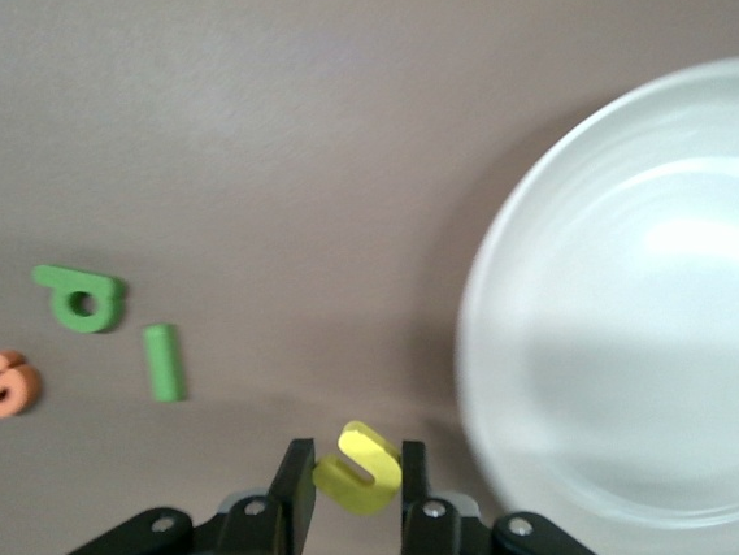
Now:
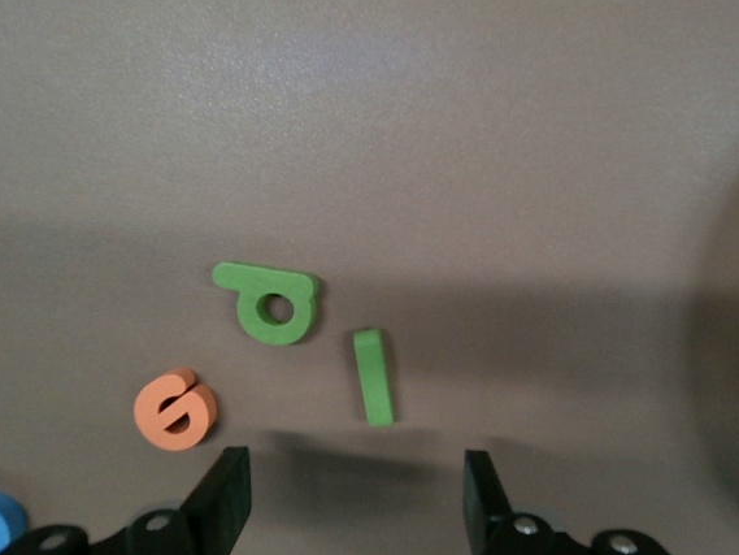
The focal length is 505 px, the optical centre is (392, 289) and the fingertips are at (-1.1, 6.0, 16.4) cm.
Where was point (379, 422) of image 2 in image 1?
[163, 398]
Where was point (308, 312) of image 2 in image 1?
[111, 308]
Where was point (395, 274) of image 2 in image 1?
[182, 283]
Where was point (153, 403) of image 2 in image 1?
out of view
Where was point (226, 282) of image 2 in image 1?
[42, 280]
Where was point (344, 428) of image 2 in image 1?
[141, 403]
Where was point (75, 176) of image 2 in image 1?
out of view
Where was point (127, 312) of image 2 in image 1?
out of view
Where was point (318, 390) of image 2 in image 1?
[120, 371]
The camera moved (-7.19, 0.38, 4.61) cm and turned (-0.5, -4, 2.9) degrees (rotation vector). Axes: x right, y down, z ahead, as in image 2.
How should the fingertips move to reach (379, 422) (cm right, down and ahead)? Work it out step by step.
Same point in image 1: (163, 398)
Lens distortion: small
Corrected for the turn = (163, 398) rotated by (0.5, 4, -2.9) degrees = (210, 401)
Disparity in x = 210 - 379 = -169 px
Pixels from centre = 210 - 392 = -182 px
Depth = (focal length * move right - pixels from centre * move ahead) / disparity = (505 * (-7.19) - (-182) * 4.61) / (-169) = (-3630.95 - (-839.02)) / (-169) = -2791.93 / (-169) = 16.5 cm
Right of the camera = (x - centre x) * depth / focal length = (379 - 392) * 16.5 / 505 = -0.4 cm
Down from the camera = (y - centre y) * depth / focal length = (422 - 289) * 16.5 / 505 = 4.3 cm
From the fingertips = (right, down, depth) - fingertips = (-0.4, 4.3, 16.5) - (-1.1, 6.0, 16.4) = (0.7, -1.7, 0.1) cm
Between the fingers? maybe
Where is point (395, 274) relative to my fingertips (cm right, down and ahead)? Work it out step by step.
Same point in image 1: (182, 283)
Lens distortion: small
Corrected for the turn = (182, 283) rotated by (0.5, 4, -2.9) degrees = (222, 288)
Disparity in x = 222 - 395 = -173 px
Pixels from centre = 222 - 392 = -170 px
Depth = (focal length * move right - pixels from centre * move ahead) / disparity = (505 * (-7.19) - (-170) * 4.61) / (-173) = (-3630.95 - (-783.7)) / (-173) = -2847.25 / (-173) = 16.5 cm
Right of the camera = (x - centre x) * depth / focal length = (395 - 392) * 16.5 / 505 = 0.1 cm
Down from the camera = (y - centre y) * depth / focal length = (274 - 289) * 16.5 / 505 = -0.5 cm
From the fingertips = (right, down, depth) - fingertips = (0.1, -0.5, 16.5) - (-1.1, 6.0, 16.4) = (1.2, -6.5, 0.1) cm
Between the fingers? no
